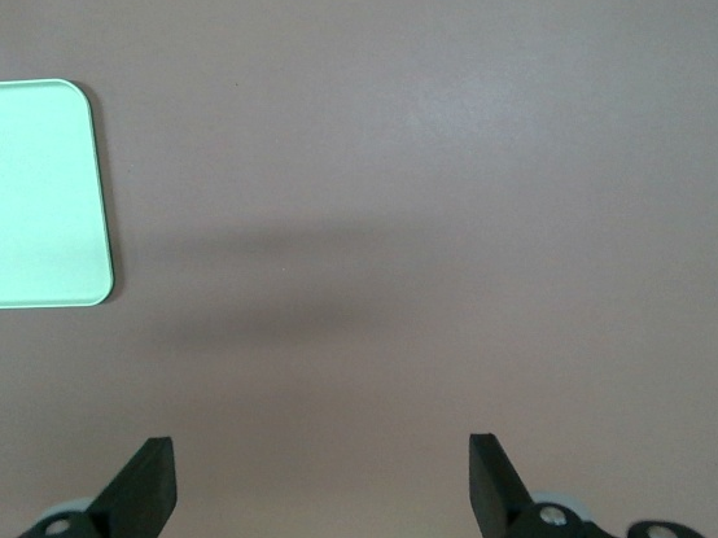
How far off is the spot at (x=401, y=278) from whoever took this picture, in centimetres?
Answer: 59.0 cm.
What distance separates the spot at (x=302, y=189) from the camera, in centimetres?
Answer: 57.4 cm.
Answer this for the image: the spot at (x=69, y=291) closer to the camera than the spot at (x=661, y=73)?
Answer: Nope.
